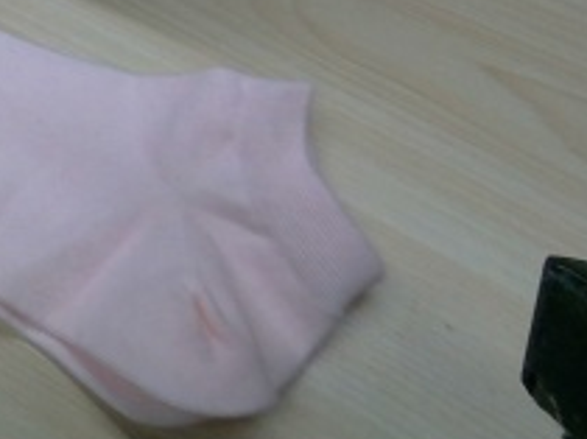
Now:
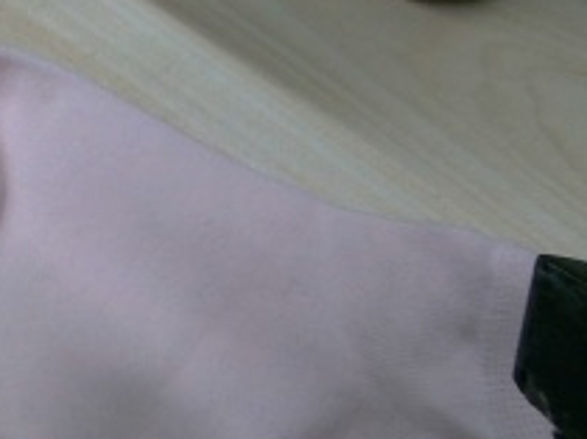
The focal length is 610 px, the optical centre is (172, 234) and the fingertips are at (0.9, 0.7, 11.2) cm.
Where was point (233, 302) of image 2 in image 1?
[59, 140]
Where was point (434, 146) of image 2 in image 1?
[219, 36]
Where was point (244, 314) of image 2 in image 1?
[67, 147]
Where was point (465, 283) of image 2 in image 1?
[224, 102]
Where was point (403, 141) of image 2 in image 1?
[195, 34]
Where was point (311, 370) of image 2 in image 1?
[116, 178]
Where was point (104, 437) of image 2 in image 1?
out of view
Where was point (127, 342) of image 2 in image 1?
out of view
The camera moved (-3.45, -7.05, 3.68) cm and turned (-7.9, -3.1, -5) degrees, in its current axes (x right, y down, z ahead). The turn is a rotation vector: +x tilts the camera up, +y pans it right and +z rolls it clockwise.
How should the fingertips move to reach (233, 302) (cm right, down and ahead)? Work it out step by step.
Match in image 1: (59, 140)
Lens distortion: small
With the camera's turn undone = (59, 140) rotated by (7.9, 3.1, 5) degrees = (102, 44)
Parallax in y = 44 - 302 = -258 px
Pixels from centre = 44 - 234 = -190 px
Depth = (focal length * move down - pixels from centre * move ahead) / parallax = (610 * (-7.05) - (-190) * 3.68) / (-258) = (-4300.5 - (-699.2)) / (-258) = -3601.3 / (-258) = 14.0 cm
Right of the camera = (x - centre x) * depth / focal length = (233 - 172) * 14.0 / 610 = 1.4 cm
Down from the camera = (y - centre y) * depth / focal length = (302 - 234) * 14.0 / 610 = 1.6 cm
Offset = (right, down, depth) - fingertips = (1.4, 1.6, 14.0) - (0.9, 0.7, 11.2) = (0.5, 0.9, 2.8) cm
Would the fingertips close on that exact spot? no
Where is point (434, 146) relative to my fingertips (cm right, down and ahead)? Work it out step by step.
Match in image 1: (219, 36)
Lens distortion: small
With the camera's turn undone = (219, 36) rotated by (7.9, 3.1, 5) degrees = (278, -57)
Parallax in y = -57 - 146 = -203 px
Pixels from centre = -57 - 234 = -291 px
Depth = (focal length * move down - pixels from centre * move ahead) / parallax = (610 * (-7.05) - (-291) * 3.68) / (-203) = (-4300.5 - (-1070.88)) / (-203) = -3229.62 / (-203) = 15.9 cm
Right of the camera = (x - centre x) * depth / focal length = (434 - 172) * 15.9 / 610 = 6.8 cm
Down from the camera = (y - centre y) * depth / focal length = (146 - 234) * 15.9 / 610 = -2.3 cm
Offset = (right, down, depth) - fingertips = (6.8, -2.3, 15.9) - (0.9, 0.7, 11.2) = (5.9, -3.0, 4.7) cm
Would the fingertips close on that exact spot? no
